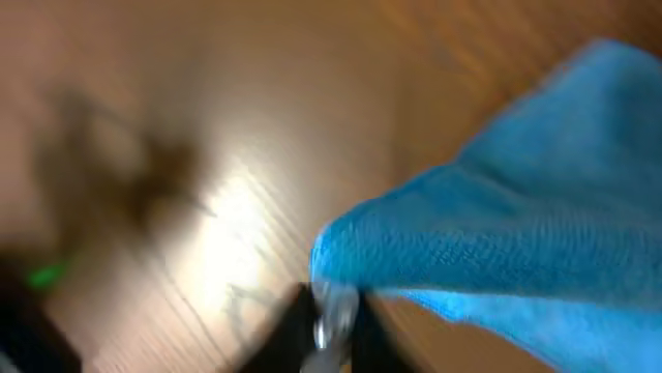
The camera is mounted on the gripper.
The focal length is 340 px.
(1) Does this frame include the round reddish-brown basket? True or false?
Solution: False
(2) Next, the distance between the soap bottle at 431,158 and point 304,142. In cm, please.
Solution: Not in view
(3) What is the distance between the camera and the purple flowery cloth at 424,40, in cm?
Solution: Not found
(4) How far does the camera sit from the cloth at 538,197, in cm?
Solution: 20.1
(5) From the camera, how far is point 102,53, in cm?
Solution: 25.6
